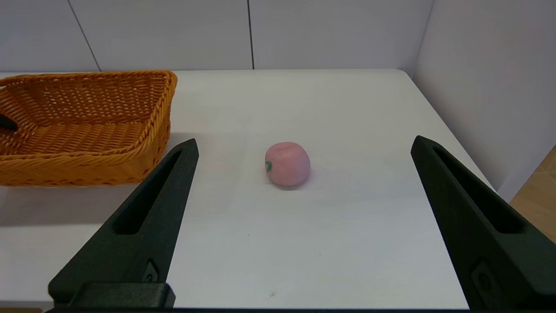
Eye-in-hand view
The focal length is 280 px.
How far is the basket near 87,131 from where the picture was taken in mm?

I'd estimate 485 mm.

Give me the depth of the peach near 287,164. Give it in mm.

I'd say 370 mm.

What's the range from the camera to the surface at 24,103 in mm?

Close to 461 mm.

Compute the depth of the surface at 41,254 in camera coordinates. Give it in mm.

Approximately 328 mm.

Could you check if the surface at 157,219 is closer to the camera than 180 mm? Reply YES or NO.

YES

